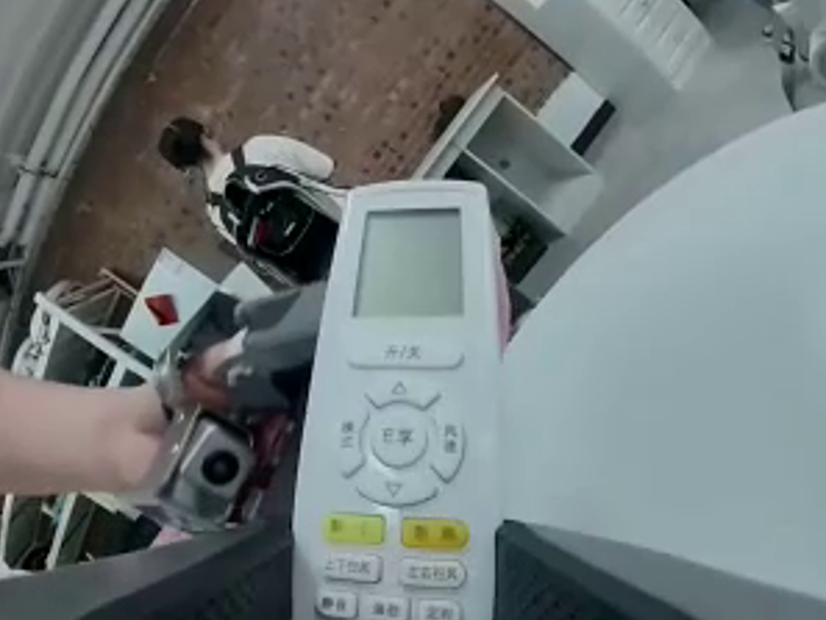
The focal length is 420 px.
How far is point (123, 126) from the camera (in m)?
2.034
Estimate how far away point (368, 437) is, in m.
0.100
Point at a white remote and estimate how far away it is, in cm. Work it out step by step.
Location: (399, 476)
Opposite edges: (303, 440), (498, 445)
Span in pixels = √((498 - 303)² + (445 - 440)²) = 195 px
True span ≈ 4.7 cm
Depth = focal length · true span / span in pixels = 420 · 4.7 / 195 = 10.1 cm
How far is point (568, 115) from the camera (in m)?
2.252
